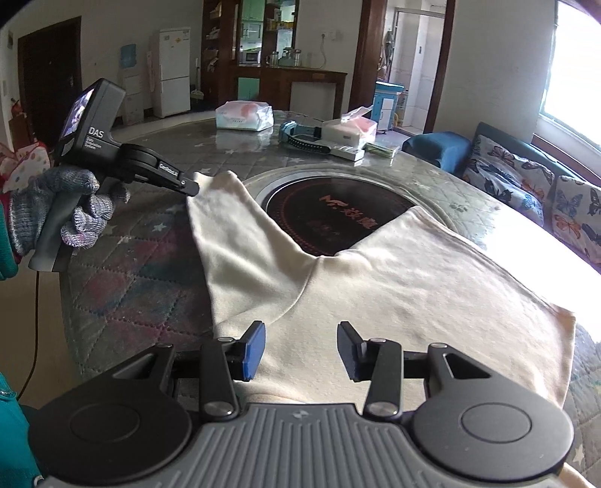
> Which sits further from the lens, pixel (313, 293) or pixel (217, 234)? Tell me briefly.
The farther one is pixel (217, 234).
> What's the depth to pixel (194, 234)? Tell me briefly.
284 millimeters.
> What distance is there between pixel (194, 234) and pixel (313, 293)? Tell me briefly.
I'd say 146 millimeters.
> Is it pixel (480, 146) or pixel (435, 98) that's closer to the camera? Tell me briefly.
It looks like pixel (480, 146) is nearer.
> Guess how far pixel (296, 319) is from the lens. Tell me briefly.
Looks like 209 millimeters.
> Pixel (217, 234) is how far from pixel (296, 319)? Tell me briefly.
I get 139 millimeters.
